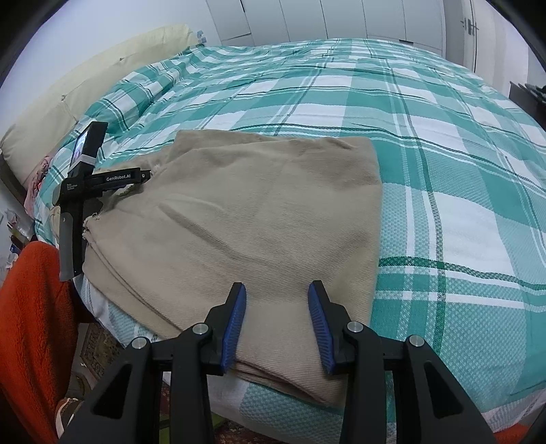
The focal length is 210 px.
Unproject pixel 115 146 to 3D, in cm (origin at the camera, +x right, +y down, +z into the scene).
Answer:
(-51.7, -28.2, 48.0)

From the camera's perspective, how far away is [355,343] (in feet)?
0.219

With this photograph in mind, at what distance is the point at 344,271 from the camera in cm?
11.3

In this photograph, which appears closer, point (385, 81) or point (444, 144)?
point (444, 144)

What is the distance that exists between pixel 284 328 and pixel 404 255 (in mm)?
86

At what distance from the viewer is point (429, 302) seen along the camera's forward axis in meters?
0.093

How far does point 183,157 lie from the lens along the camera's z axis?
21.7 cm

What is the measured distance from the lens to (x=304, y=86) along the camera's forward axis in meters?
0.338

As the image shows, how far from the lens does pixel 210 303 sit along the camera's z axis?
0.118 m

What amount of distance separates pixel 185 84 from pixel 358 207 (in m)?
0.896

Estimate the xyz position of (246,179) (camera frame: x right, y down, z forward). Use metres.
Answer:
(-0.027, -0.048, 0.178)

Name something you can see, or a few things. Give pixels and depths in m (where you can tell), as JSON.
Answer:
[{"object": "beige pants", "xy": [259, 218], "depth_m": 0.149}, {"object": "cream pillow", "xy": [85, 89]}, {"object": "orange sleeve", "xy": [30, 324]}]

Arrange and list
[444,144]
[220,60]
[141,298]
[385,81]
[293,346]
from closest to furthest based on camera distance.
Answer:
[293,346] → [141,298] → [444,144] → [385,81] → [220,60]

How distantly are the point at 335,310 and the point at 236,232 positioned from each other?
8.8 centimetres

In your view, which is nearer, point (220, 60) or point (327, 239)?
point (327, 239)

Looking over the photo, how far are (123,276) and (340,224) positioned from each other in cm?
17.4

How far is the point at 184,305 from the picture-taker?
0.118 metres

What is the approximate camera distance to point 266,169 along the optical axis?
0.587 ft
